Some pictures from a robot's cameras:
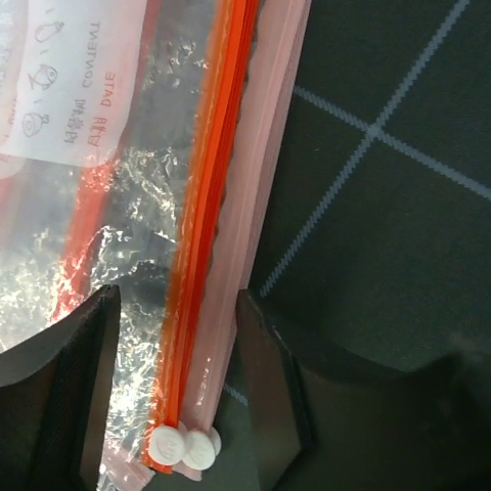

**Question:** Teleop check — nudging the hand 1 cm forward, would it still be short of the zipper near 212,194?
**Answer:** Yes

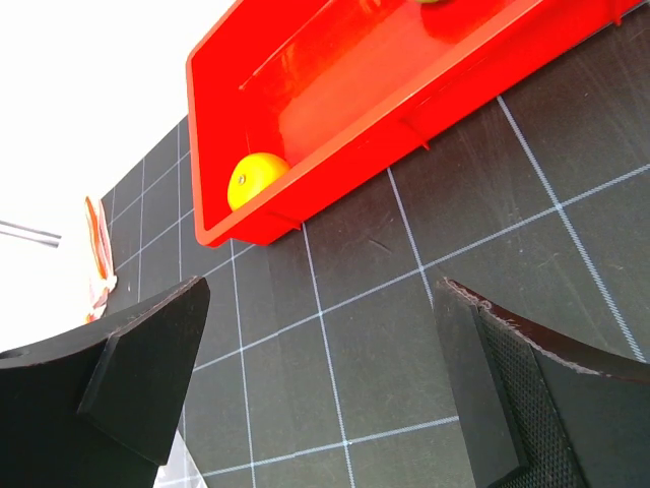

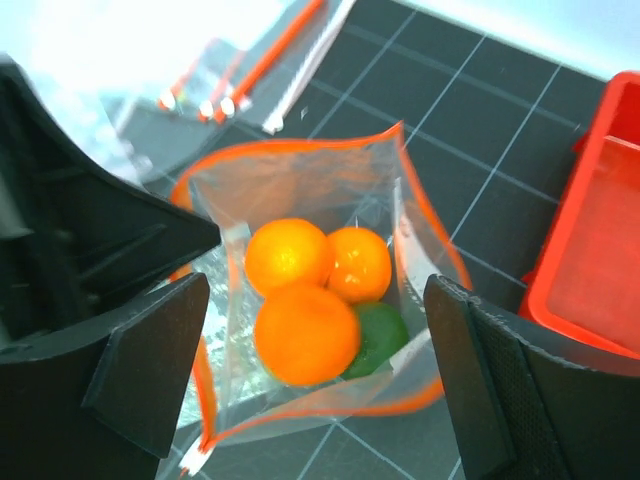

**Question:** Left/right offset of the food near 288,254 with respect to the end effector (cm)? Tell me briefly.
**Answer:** Approximately 2.4 cm to the left.

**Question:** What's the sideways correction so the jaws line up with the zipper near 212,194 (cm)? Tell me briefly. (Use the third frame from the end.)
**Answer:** Close to 1.2 cm to the right.

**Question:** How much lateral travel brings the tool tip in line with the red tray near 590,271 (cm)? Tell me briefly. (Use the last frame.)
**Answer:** 27.5 cm to the right or so.

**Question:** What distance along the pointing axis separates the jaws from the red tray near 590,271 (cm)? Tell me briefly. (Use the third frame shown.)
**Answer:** Around 14.7 cm to go.

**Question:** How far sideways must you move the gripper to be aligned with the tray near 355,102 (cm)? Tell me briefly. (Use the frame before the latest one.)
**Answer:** About 3.1 cm to the right, I think.

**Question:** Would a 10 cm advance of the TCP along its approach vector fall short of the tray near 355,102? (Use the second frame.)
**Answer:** Yes

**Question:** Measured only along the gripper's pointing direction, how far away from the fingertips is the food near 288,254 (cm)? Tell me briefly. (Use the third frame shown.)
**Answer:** 11.1 cm in the pointing direction.

